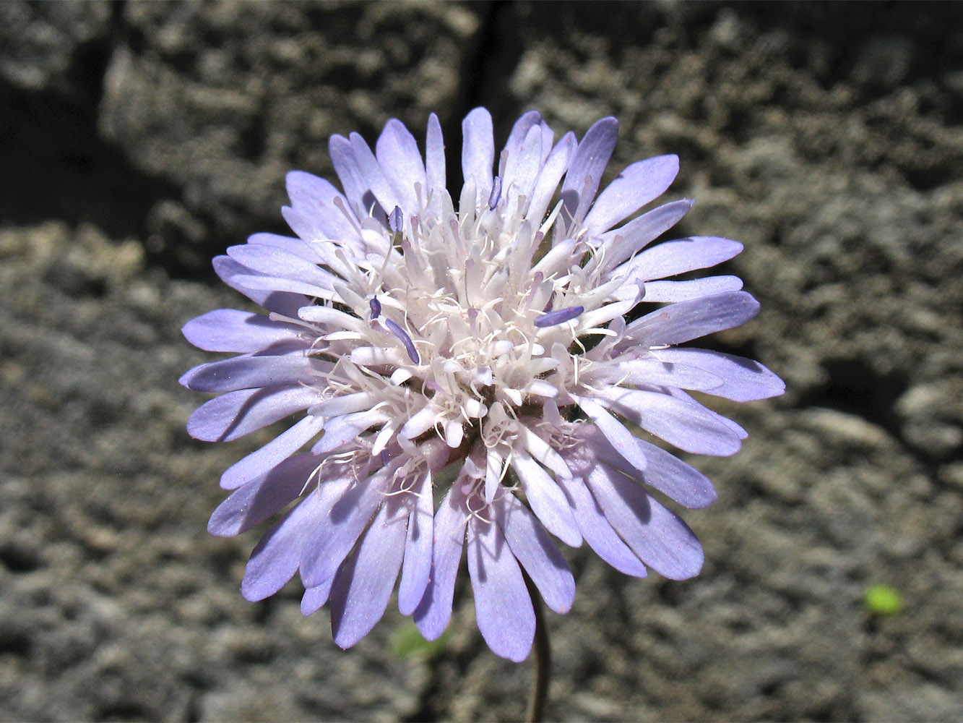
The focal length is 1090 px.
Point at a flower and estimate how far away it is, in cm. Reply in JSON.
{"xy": [470, 378], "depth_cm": 6.2}
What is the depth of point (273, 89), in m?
0.083
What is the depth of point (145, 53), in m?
0.083
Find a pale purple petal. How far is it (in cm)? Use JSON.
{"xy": [443, 566], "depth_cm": 6.0}
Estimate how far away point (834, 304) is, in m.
0.083
